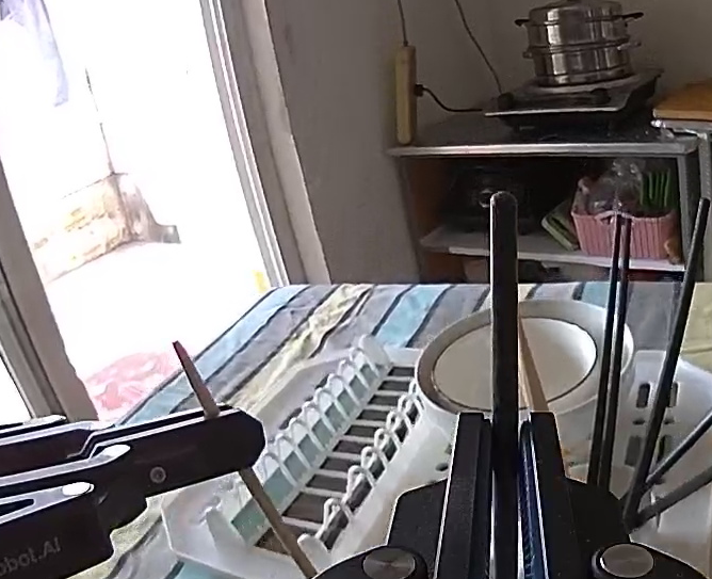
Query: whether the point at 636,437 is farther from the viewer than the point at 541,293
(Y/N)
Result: N
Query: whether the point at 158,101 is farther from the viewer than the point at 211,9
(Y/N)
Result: Y
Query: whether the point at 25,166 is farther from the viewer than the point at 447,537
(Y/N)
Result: Y
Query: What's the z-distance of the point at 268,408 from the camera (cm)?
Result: 59.2
